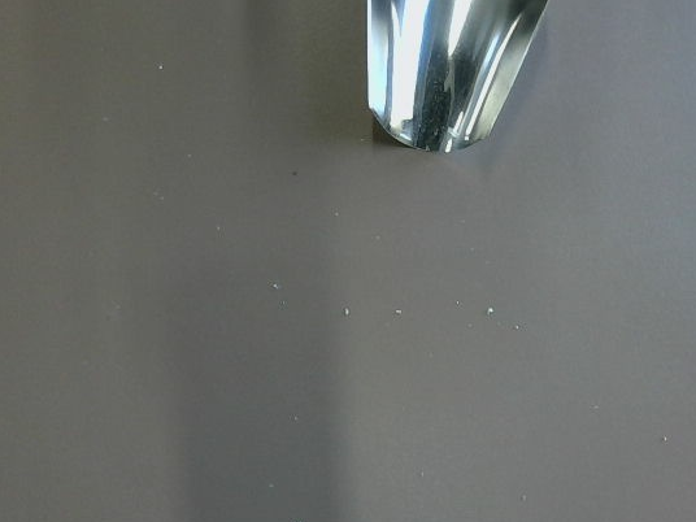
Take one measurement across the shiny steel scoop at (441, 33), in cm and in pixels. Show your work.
True size ≈ 8.8 cm
Opposite edges: (366, 33), (536, 33)
Size in pixels = 536 - 366 = 170 px
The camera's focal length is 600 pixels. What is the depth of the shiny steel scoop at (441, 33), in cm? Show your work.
Depth = focal length · true size / size in pixels = 600 · 8.8 / 170 = 31.1 cm
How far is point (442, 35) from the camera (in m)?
0.320
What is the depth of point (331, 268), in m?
0.337
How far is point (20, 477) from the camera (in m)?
0.332
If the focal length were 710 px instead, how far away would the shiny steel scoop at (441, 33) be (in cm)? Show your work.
Depth = focal length · true size / size in pixels = 710 · 8.8 / 170 = 36.8 cm
